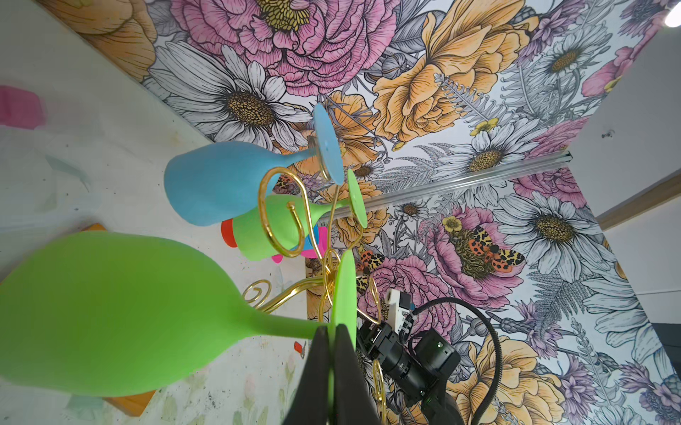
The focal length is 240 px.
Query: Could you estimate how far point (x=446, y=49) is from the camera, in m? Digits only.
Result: 0.459
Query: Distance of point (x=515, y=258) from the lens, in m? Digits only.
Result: 0.773
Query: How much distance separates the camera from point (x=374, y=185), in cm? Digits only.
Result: 88.9
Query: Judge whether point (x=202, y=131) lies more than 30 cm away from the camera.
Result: yes
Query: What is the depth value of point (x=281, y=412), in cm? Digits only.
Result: 60.8
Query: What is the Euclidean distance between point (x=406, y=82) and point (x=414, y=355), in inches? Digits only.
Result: 21.1
